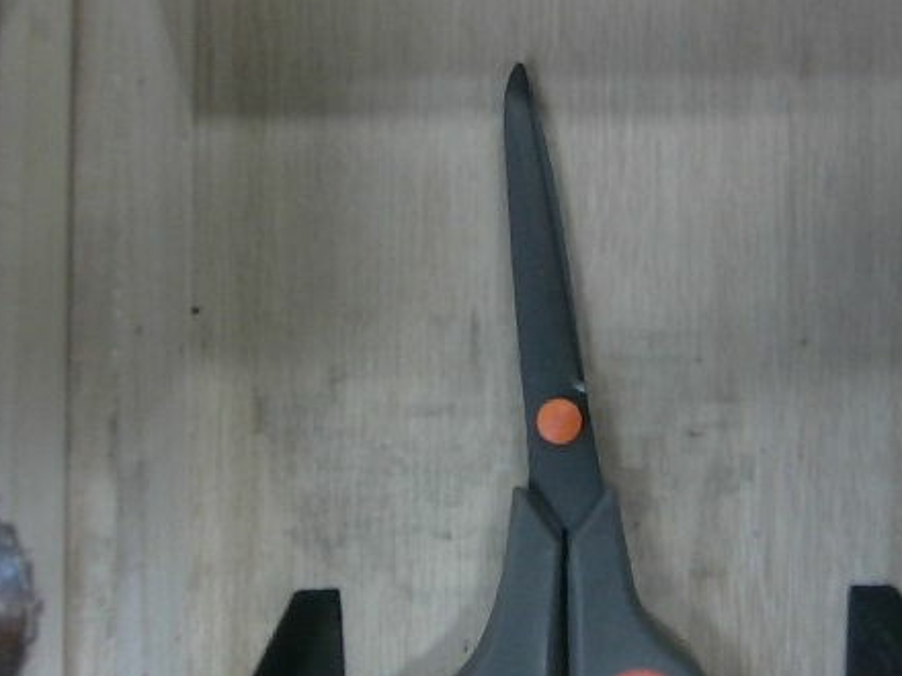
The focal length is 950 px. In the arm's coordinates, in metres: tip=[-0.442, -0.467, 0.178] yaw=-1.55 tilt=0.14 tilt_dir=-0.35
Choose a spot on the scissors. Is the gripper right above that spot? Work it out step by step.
Scissors: at (572, 636)
Going straight down, the gripper lands at: (562, 547)
Gap right in the image: about 0.003 m
Gap up in the image: about -0.019 m
Image right, in the arm's axes = (cos(yaw), sin(yaw)) = (cos(-1.55), sin(-1.55)) = (0.021, -1.000)
Image up, in the arm's axes = (-sin(yaw), cos(yaw)) = (1.000, 0.021)
Move = gap right * image right + gap up * image up = 0.003 * (0.021, -1.000) + (-0.019) * (1.000, 0.021) = (-0.019, -0.003) m
New position = tip + move = (-0.442, -0.467) + (-0.019, -0.003) = (-0.461, -0.470) m
Length of the move = sqrt((-0.019)^2 + (-0.003)^2) = 0.019 m
Lined up (within 0.02 m)? 0.019 < 0.02, so yes
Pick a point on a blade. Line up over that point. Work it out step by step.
Blade: at (562, 470)
Going straight down, the gripper lands at: (562, 547)
Gap right in the image: about 0.000 m
Gap up in the image: about 0.017 m
Image right, in the arm's axes = (cos(yaw), sin(yaw)) = (cos(-1.55), sin(-1.55)) = (0.021, -1.000)
Image up, in the arm's axes = (-sin(yaw), cos(yaw)) = (1.000, 0.021)
Move = gap right * image right + gap up * image up = 0.000 * (0.021, -1.000) + 0.017 * (1.000, 0.021) = (0.017, 0.000) m
New position = tip + move = (-0.442, -0.467) + (0.017, 0.000) = (-0.425, -0.467) m
Length of the move = sqrt(0.017^2 + 0.000^2) = 0.017 m
Lined up already (within 0.02 m)? 0.017 < 0.02, so yes
